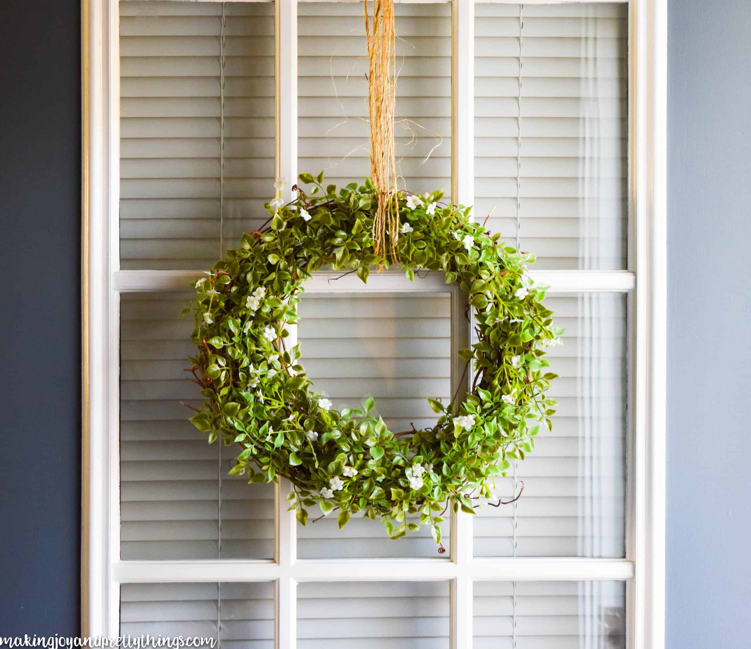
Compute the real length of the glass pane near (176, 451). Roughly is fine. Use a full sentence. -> Based on the photo, the length of the glass pane near (176, 451) is estimated at 30 cm.
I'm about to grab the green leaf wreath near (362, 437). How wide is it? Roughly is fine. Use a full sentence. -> Width-wise, the green leaf wreath near (362, 437) comes in at 38 cm.
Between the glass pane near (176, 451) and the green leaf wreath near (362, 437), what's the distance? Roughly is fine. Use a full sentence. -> The real-world distance between the glass pane near (176, 451) and the green leaf wreath near (362, 437) is approximately 22 cm.
